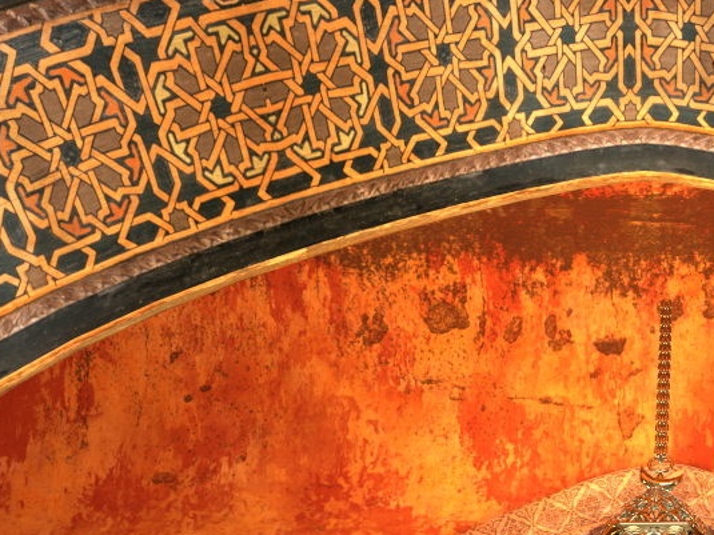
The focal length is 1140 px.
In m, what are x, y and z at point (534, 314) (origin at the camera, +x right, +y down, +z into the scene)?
(0.82, 0.22, 5.45)

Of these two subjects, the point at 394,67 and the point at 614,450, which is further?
the point at 614,450

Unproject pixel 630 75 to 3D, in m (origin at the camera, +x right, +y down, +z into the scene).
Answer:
(0.85, -0.63, 3.64)

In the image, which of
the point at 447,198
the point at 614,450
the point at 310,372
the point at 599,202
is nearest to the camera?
the point at 447,198

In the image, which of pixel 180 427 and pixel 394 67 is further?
pixel 180 427

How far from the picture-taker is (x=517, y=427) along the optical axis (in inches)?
216

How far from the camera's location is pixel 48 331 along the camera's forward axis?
3.60 m

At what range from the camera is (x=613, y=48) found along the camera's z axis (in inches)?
141

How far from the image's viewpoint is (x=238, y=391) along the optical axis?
5877 millimetres

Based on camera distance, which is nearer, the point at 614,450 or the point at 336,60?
the point at 336,60

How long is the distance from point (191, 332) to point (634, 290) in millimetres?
2114

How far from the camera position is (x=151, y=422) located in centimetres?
596

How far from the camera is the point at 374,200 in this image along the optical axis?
3.80 m

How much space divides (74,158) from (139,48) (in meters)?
0.34

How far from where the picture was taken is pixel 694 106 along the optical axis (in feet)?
11.9

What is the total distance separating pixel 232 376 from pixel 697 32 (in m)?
3.16

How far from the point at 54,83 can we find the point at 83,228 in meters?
0.43

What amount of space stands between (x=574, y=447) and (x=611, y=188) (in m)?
1.35

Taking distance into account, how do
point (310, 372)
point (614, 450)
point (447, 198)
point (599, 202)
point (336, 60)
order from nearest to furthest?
point (336, 60) < point (447, 198) < point (599, 202) < point (614, 450) < point (310, 372)

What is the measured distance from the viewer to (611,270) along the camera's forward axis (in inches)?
207

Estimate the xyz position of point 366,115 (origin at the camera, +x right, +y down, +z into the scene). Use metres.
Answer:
(0.03, -0.46, 3.62)

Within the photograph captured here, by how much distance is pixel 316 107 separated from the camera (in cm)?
356

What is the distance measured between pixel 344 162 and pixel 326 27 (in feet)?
1.46
